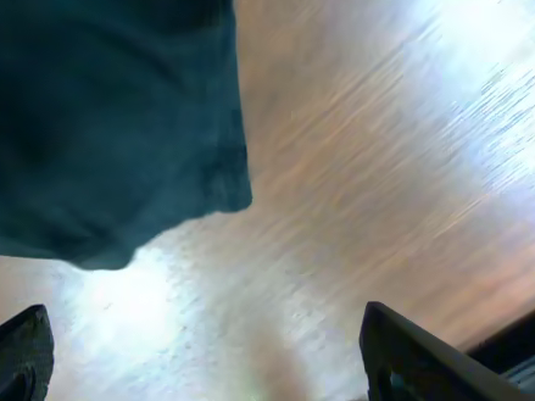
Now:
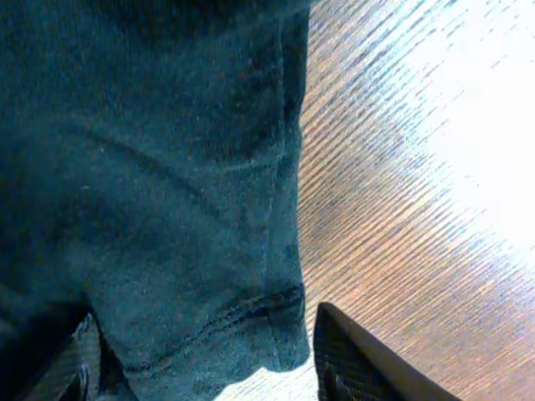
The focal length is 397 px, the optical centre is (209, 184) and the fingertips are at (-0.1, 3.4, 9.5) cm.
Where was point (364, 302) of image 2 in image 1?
[306, 175]
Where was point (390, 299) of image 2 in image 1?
[326, 173]
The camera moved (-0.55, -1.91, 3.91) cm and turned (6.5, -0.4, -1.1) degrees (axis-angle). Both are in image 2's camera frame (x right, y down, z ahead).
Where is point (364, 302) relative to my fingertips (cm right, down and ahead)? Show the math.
Match in image 1: (306, 175)
Lens distortion: small
Corrected for the turn = (306, 175) rotated by (-6.5, 0.4, 1.1) degrees = (309, 222)
Parallax in y = 222 - 302 = -80 px
Pixels from centre = 222 - 184 = 38 px
Depth = (focal length * move down - pixels from centre * move ahead) / parallax = (397 * (-1.91) - 38 * 3.91) / (-80) = (-758.27 - 148.58) / (-80) = -906.85 / (-80) = 11.3 cm
Right of the camera = (x - centre x) * depth / focal length = (364 - 209) * 11.3 / 397 = 4.4 cm
Down from the camera = (y - centre y) * depth / focal length = (302 - 184) * 11.3 / 397 = 3.4 cm
Offset = (right, down, depth) - fingertips = (4.4, 3.4, 11.3) - (-0.1, 3.4, 9.5) = (4.5, 0.0, 1.8) cm
Between the fingers? no
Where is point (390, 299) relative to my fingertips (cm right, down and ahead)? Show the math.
Match in image 1: (326, 173)
Lens distortion: small
Corrected for the turn = (326, 173) rotated by (-6.5, 0.4, 1.1) degrees = (329, 220)
Parallax in y = 220 - 299 = -79 px
Pixels from centre = 220 - 184 = 36 px
Depth = (focal length * move down - pixels from centre * move ahead) / parallax = (397 * (-1.91) - 36 * 3.91) / (-79) = (-758.27 - 140.76) / (-79) = -899.03 / (-79) = 11.4 cm
Right of the camera = (x - centre x) * depth / focal length = (390 - 209) * 11.4 / 397 = 5.2 cm
Down from the camera = (y - centre y) * depth / focal length = (299 - 184) * 11.4 / 397 = 3.3 cm
Offset = (right, down, depth) - fingertips = (5.2, 3.3, 11.4) - (-0.1, 3.4, 9.5) = (5.3, -0.1, 1.9) cm
Between the fingers? no
